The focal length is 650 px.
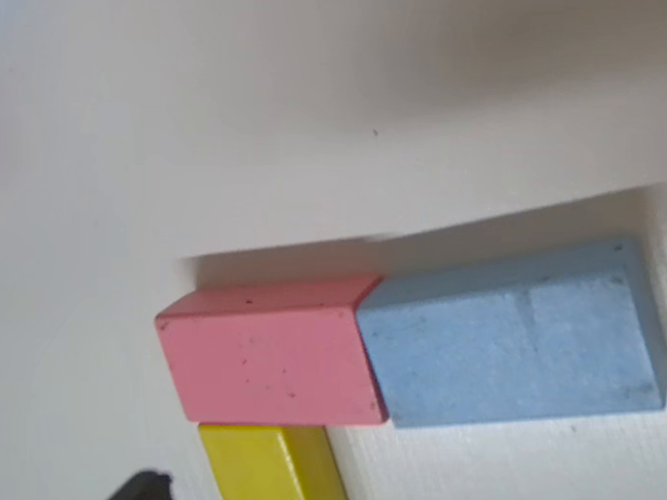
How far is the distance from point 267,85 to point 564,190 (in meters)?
0.07

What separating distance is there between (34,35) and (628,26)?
15.0 cm

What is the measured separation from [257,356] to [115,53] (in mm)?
78

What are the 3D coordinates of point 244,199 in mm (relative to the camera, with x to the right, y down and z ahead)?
(-20, -13, 166)

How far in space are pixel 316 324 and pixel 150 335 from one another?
6.8 cm

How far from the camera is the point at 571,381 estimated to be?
126 mm

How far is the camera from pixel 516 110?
0.13 m

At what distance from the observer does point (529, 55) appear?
120 millimetres

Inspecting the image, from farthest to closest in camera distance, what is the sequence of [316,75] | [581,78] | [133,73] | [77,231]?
[77,231] > [133,73] > [316,75] > [581,78]

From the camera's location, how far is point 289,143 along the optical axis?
0.15 meters

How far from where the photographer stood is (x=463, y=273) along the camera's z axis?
14.0 centimetres

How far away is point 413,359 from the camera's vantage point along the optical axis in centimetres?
14.2

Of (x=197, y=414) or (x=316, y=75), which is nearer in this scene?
(x=316, y=75)

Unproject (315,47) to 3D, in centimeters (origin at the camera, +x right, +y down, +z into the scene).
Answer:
(-0.3, -4.2, 14.2)

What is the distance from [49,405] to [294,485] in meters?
0.10

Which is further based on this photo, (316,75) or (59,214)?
(59,214)

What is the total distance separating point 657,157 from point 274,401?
103 millimetres

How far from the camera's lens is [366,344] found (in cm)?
14.5

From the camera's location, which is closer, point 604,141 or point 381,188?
point 604,141

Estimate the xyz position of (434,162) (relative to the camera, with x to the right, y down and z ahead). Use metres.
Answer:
(0.023, -0.018, 0.139)

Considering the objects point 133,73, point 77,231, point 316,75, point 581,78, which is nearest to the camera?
point 581,78

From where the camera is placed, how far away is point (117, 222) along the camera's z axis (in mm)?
189

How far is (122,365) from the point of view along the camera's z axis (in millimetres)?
209
